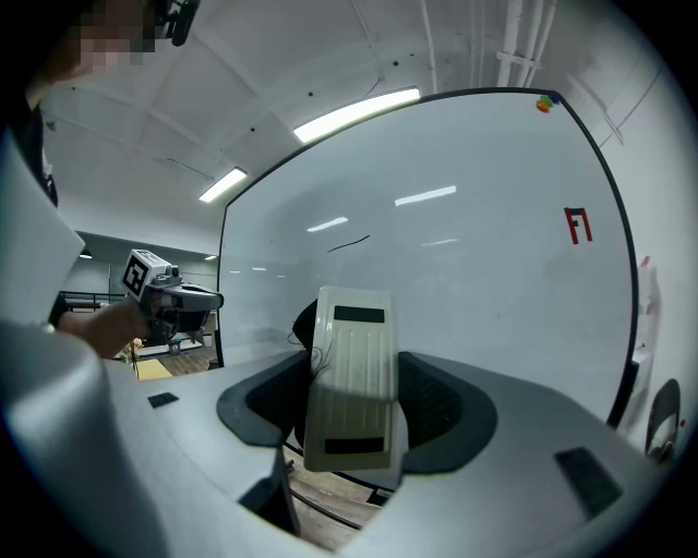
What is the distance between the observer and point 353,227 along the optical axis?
305mm

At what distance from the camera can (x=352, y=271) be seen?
29.9 centimetres

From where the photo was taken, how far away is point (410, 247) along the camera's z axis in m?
0.254

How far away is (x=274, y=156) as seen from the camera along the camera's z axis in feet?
8.196

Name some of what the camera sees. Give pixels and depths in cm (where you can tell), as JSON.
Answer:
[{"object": "black stroke", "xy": [360, 240], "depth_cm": 29.7}, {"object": "eraser", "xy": [544, 105]}]

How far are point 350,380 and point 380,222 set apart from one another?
253mm

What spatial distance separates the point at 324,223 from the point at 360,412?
1.073 feet

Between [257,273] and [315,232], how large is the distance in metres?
0.235

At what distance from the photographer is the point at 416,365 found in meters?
0.074

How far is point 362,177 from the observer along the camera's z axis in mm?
306

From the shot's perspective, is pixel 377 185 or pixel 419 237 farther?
pixel 377 185

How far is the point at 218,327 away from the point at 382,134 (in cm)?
89.5

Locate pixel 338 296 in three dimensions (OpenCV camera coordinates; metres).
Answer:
(-0.008, 0.014, 0.101)

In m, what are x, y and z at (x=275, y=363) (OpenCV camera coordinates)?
(-0.037, 0.044, 0.070)

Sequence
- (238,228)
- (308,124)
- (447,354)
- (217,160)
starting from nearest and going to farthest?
(447,354), (238,228), (308,124), (217,160)

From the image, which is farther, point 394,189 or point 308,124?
point 308,124

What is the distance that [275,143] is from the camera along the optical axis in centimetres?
221.4

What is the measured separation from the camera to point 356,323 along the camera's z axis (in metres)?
0.094
